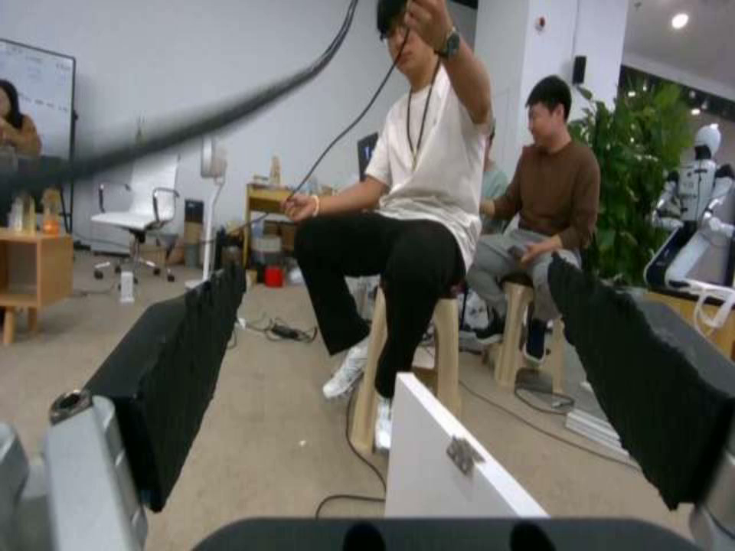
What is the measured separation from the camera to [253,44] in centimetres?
479.7

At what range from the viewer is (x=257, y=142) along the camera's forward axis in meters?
4.859

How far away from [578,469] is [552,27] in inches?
148.45

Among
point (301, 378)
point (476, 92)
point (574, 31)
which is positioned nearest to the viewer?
point (476, 92)

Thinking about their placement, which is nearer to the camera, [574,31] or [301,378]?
[301,378]

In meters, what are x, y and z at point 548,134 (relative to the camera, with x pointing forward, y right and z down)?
(2.031, 0.970, -0.568)

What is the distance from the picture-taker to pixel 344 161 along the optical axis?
506.8cm

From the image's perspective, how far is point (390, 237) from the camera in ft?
4.307

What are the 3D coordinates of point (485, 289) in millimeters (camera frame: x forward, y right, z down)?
(2293, 703, 76)

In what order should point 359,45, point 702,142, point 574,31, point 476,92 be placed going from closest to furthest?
point 476,92, point 702,142, point 574,31, point 359,45

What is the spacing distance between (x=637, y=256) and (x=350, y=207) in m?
3.372

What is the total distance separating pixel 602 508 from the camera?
3.796ft

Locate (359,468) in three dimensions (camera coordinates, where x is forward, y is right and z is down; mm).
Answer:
(1188, -36, 470)

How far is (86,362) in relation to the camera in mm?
1660

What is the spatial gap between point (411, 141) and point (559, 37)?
11.828 feet

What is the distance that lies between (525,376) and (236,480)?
163.1 centimetres

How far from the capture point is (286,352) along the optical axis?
210.5cm

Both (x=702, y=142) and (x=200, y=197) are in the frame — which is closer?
(x=702, y=142)

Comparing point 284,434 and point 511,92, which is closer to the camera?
point 284,434

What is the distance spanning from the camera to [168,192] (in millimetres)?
3431

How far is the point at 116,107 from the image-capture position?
4.480 meters

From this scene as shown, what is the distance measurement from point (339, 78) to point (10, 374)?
4.395m

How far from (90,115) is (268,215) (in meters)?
2.307
